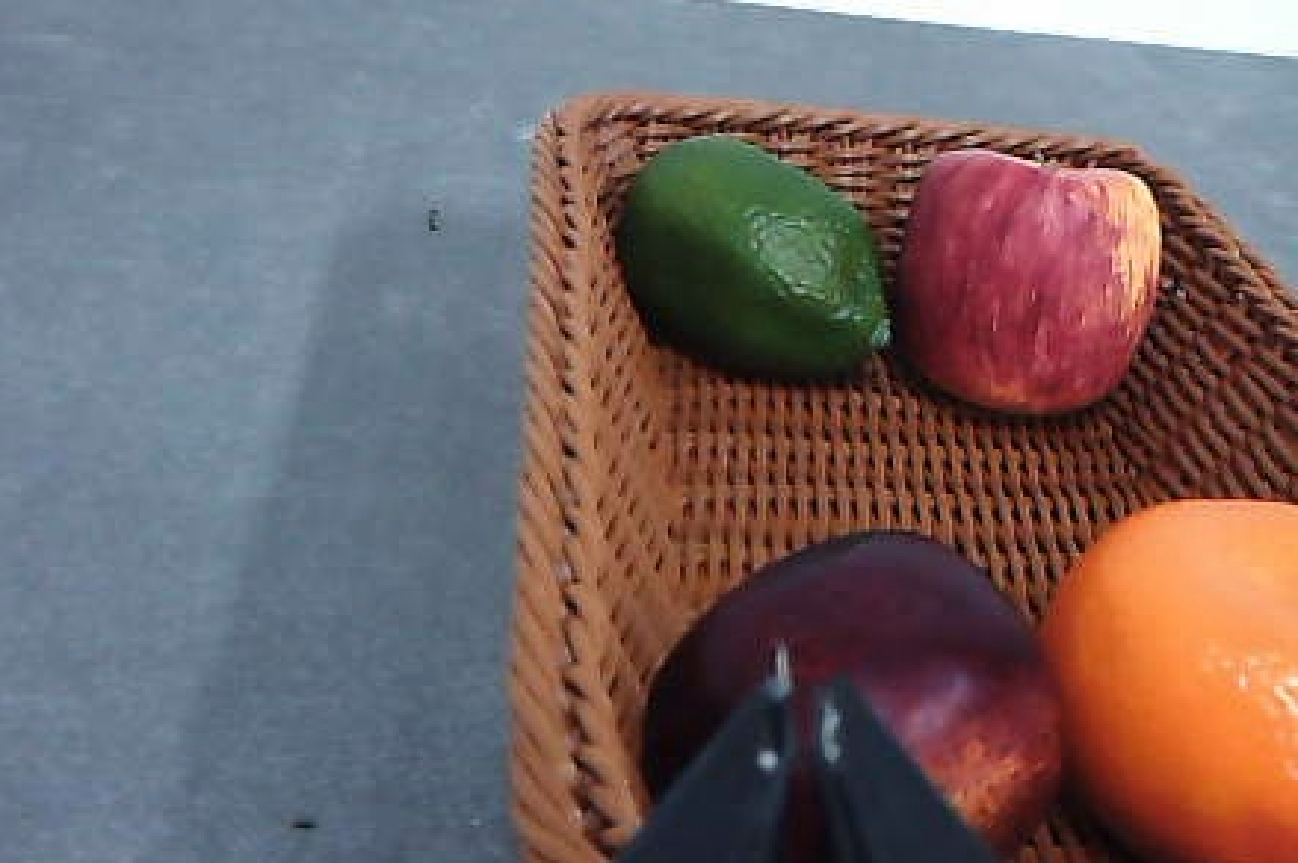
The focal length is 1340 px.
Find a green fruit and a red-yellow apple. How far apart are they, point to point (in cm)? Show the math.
Green fruit: pixel (752, 258), depth ≈ 34.7 cm
Red-yellow apple: pixel (1027, 276), depth ≈ 33.9 cm
Difference in the image plane ≈ 7.0 cm
Depth difference = 34.7 - 33.9 = 0.8 cm
Total distance = sqrt(difference in the image plane^2 + depth difference^2) = sqrt(7.0^2 + 0.8^2) = 7.0 cm
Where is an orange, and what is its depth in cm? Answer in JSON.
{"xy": [1269, 690], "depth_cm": 21.7}
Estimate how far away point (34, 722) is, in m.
0.26
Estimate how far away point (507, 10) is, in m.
0.65
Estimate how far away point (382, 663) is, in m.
0.28
